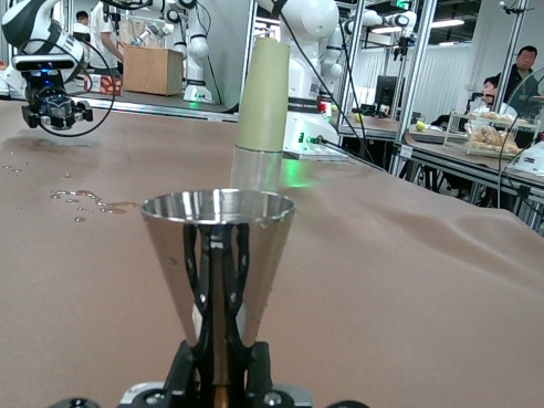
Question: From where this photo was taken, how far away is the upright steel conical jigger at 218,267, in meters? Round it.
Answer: around 0.11 m

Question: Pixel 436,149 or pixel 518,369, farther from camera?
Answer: pixel 436,149

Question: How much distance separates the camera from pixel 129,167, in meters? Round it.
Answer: around 0.76 m

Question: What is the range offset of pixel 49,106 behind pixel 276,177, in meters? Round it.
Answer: around 0.17 m

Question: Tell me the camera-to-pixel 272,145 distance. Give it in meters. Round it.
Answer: around 0.61 m

